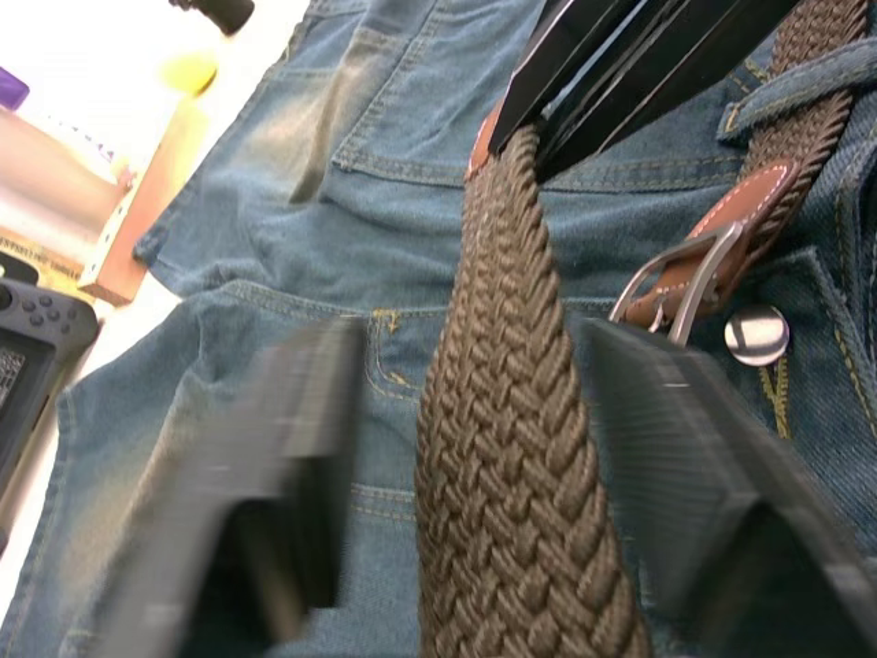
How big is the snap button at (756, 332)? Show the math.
True span ≈ 1.6 cm
Edge pixels: (744, 308), (771, 362)
Apparent span = √((771 - 744)² + (362 - 308)²) = 60 px
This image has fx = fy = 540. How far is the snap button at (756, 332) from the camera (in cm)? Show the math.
Depth = focal length × true span / apparent span = 540 × 1.6 / 60 = 14.4 cm
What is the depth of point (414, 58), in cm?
34.6
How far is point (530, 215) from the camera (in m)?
0.097
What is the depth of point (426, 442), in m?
0.083
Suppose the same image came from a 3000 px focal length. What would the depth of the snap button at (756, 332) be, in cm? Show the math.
Depth = focal length × true span / apparent span = 3000 × 1.6 / 60 = 80.0 cm
